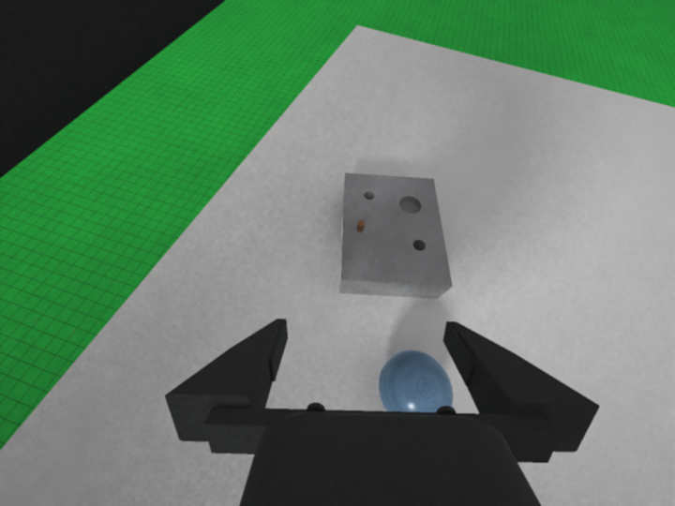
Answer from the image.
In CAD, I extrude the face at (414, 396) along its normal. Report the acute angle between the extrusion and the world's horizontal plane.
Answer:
about 68 deg
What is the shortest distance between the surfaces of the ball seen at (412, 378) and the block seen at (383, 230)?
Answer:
about 4.0 centimetres
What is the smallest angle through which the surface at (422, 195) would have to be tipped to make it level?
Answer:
about 1 deg
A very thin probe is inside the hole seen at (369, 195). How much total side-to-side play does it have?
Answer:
about 0.8 centimetres
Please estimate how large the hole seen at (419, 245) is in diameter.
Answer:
about 0.9 centimetres
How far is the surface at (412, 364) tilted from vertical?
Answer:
about 53 deg
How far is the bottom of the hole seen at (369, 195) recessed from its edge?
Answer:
about 0.7 centimetres
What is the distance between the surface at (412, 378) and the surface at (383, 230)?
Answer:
about 9.7 centimetres
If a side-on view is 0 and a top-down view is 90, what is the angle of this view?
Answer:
about 62 deg
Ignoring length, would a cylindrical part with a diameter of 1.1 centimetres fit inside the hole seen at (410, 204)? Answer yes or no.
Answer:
yes
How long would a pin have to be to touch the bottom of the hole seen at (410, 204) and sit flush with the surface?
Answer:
about 0.6 centimetres
